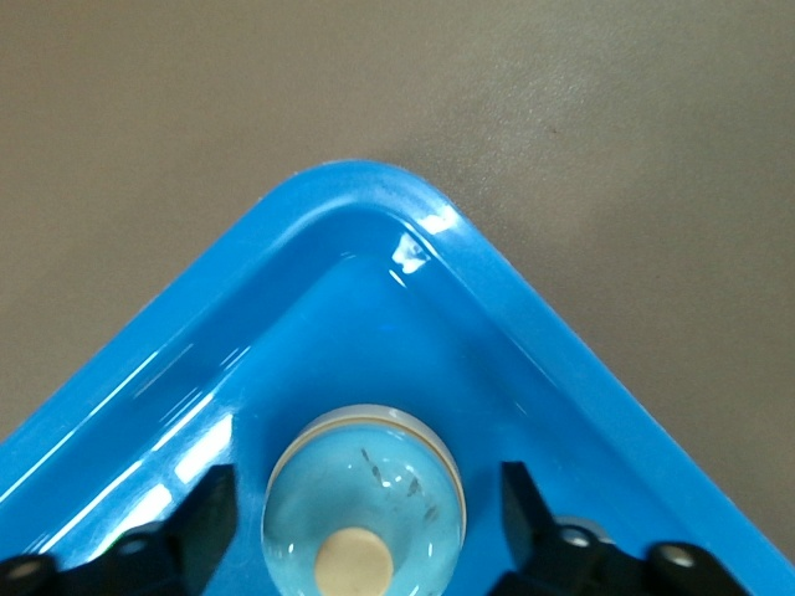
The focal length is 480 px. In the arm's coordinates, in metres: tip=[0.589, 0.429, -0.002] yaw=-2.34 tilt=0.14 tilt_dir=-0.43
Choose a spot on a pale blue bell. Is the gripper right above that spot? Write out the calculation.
Pale blue bell: pixel (365, 497)
Spot straight below the gripper: (368, 474)
Offset right in the image ≈ 0.003 m
Offset up in the image ≈ 0.007 m, ignoring height (the point only appears below the landing spot because of the viewpoint)
Image right, in the arm's axes = (cos(yaw), sin(yaw)) = (cos(-2.34), sin(-2.34)) = (-0.696, -0.718)
Image up, in the arm's axes = (-sin(yaw), cos(yaw)) = (0.718, -0.696)
Move = offset right · image right + offset up · image up = 0.003 · (-0.696, -0.718) + 0.007 · (0.718, -0.696) = (0.003, -0.007) m
Goal = tip + move = (0.589, 0.429) + (0.003, -0.007) = (0.592, 0.422) m
Distance to move = √(0.003² + (-0.007)²) = 0.008 m
Lined up (within 0.02 m)? 0.008 < 0.02, so yes
